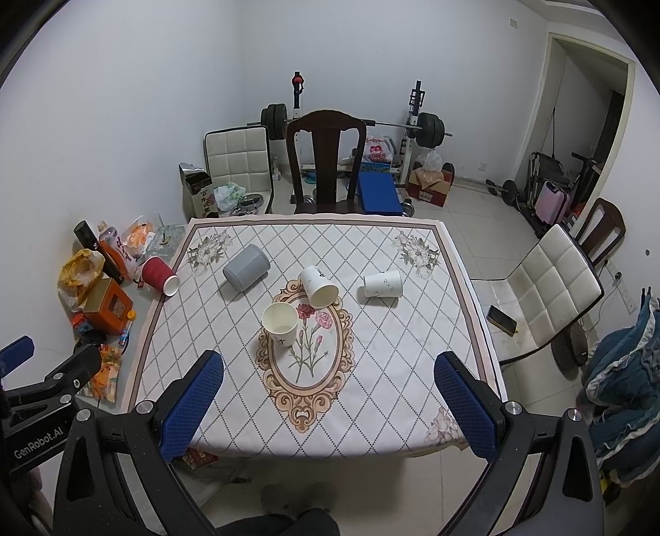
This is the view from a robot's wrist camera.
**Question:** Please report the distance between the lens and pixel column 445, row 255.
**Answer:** 749 mm.

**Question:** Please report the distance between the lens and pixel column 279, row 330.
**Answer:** 520 mm.

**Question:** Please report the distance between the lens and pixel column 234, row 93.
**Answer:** 1569 mm.

